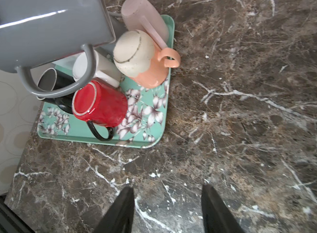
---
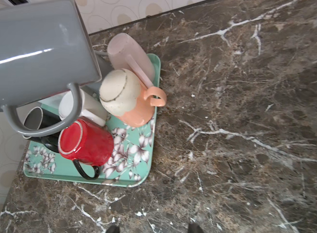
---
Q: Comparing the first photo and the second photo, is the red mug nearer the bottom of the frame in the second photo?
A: yes
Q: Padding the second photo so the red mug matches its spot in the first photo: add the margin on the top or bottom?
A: bottom
